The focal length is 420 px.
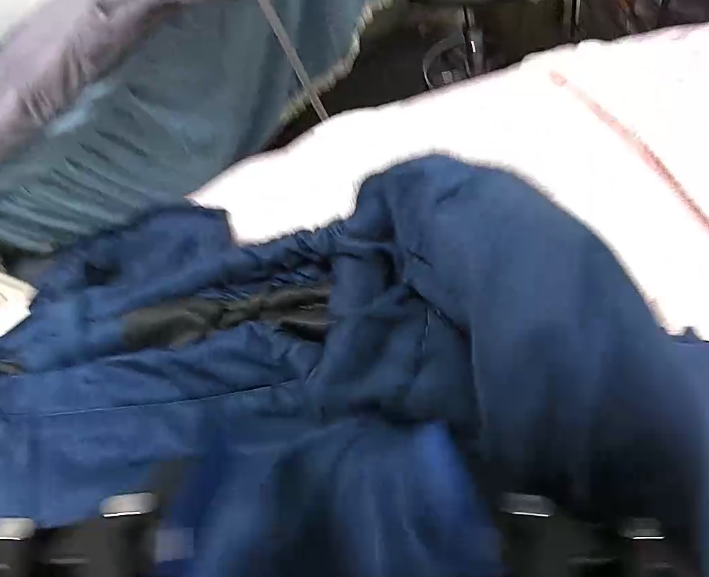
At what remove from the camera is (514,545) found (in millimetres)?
65

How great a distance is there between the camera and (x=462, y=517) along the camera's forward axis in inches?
2.93

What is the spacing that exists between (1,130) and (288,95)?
71.4 cm

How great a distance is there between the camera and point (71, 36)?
0.536 m

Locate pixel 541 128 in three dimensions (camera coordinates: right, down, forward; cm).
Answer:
(11.0, -9.3, 21.7)

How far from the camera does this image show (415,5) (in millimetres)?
677

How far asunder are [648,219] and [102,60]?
0.755 m

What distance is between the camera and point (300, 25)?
60.8 centimetres

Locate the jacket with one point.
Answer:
(463, 349)

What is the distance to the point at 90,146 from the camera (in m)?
0.795

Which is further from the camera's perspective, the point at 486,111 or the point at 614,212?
the point at 486,111

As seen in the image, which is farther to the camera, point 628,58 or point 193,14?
point 193,14

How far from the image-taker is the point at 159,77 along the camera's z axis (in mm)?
613

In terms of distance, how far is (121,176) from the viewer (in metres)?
0.938

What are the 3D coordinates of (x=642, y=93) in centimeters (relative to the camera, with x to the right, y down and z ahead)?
(18.3, -12.5, 19.9)

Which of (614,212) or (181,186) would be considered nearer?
(614,212)

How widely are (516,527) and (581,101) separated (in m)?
0.241

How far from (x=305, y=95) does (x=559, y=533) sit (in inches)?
32.58
